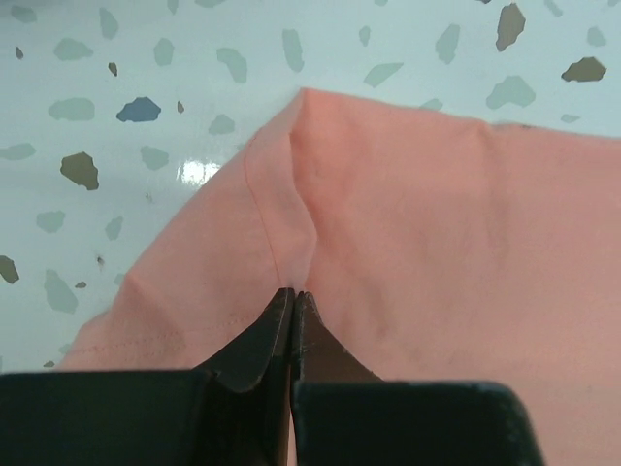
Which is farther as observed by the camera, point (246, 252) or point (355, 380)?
point (246, 252)

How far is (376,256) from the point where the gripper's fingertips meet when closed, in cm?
4.6

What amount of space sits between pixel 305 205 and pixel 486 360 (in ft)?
0.368

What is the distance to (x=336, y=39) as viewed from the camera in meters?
0.168

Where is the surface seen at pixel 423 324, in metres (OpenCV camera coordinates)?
(0.050, 0.041, 0.175)

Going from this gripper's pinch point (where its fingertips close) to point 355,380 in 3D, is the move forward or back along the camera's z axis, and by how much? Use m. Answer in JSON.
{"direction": "back", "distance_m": 0.075}

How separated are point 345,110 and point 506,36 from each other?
80 millimetres

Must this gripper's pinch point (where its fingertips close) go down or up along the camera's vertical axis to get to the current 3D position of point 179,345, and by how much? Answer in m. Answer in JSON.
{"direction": "down", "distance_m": 0.026}

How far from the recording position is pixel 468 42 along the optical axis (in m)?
0.168

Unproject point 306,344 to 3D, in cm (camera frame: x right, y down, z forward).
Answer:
(-0.3, 2.6, 9.0)

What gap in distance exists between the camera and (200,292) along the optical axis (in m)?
0.171

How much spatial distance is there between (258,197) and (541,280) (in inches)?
5.38

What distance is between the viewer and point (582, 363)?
0.585 ft

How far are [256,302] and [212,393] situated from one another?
134 millimetres

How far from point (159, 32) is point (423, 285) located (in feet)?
0.542

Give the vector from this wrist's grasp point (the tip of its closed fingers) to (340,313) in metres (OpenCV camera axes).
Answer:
(0.019, 0.011, 0.027)

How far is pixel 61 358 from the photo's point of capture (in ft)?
0.585

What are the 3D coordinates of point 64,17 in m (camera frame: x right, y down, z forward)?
(-0.112, -0.097, 0.167)

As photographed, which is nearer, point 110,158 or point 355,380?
point 355,380

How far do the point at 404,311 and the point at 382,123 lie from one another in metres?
0.086

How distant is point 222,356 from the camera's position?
0.271ft

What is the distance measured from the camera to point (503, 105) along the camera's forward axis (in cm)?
17.0

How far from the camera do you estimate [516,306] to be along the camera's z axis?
0.176m

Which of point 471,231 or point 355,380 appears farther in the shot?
point 471,231

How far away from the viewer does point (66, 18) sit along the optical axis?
0.167 m
